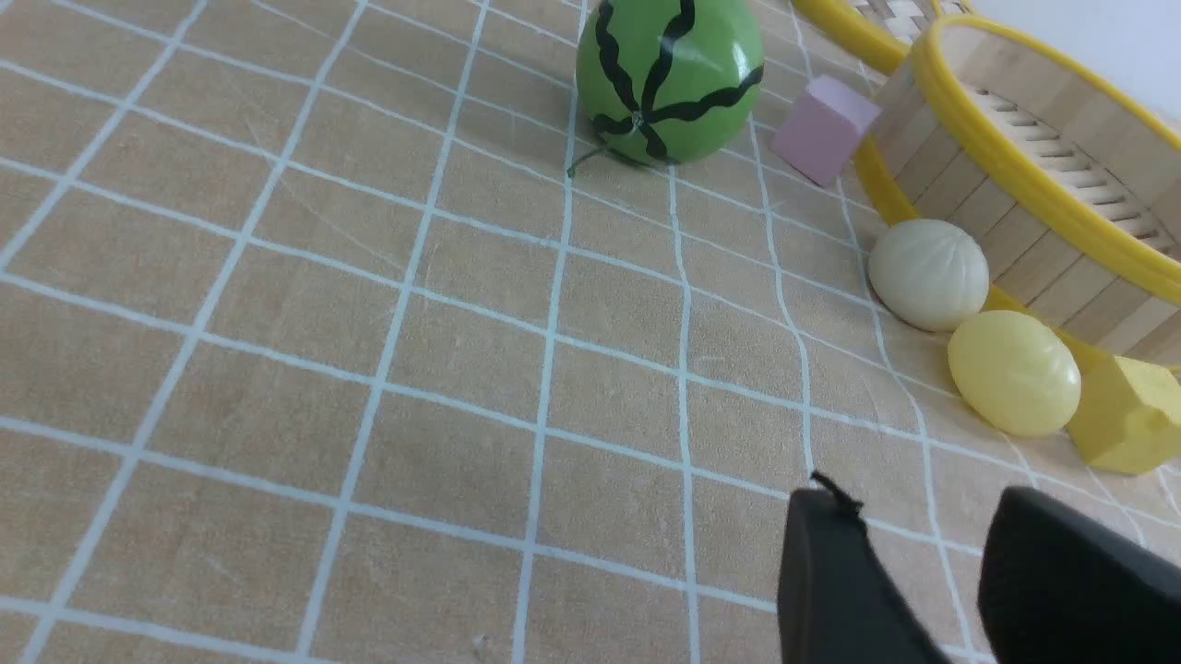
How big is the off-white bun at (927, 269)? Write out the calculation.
Actual size: about 4.9 cm
Opposite edges: (896, 224), (962, 320)
Size in pixels = sqrt((962 - 896)^2 + (320 - 224)^2) = 116 px
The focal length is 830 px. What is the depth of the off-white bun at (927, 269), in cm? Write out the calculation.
Distance = focal length * actual size / size in pixels = 830 * 4.9 / 116 = 35.1 cm
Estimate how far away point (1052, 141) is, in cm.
52.0
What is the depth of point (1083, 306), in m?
0.378
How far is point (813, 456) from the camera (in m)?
0.283
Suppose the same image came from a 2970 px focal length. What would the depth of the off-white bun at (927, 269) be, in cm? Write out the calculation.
Distance = focal length * actual size / size in pixels = 2970 * 4.9 / 116 = 125.5 cm
